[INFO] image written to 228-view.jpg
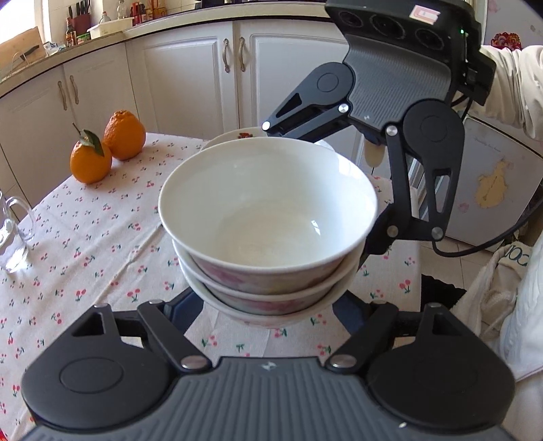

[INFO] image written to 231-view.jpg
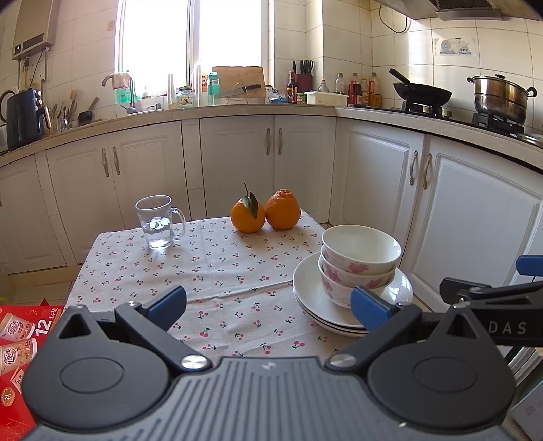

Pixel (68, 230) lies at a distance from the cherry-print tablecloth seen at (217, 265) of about 117.2cm.
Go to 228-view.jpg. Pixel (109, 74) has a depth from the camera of 87.2cm.
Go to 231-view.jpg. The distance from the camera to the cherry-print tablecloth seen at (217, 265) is 46.5cm.
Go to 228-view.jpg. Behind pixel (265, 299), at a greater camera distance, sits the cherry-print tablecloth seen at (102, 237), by 17.4cm.
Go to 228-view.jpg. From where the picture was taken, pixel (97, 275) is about 23.3cm away.
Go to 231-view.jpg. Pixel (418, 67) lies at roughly 112.1cm from the camera.
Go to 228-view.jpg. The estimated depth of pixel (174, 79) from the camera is 95.3cm.
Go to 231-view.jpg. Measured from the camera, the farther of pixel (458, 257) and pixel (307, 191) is pixel (307, 191).
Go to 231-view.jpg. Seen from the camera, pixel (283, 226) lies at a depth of 58.4cm.
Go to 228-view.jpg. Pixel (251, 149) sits 15.8cm from the camera.
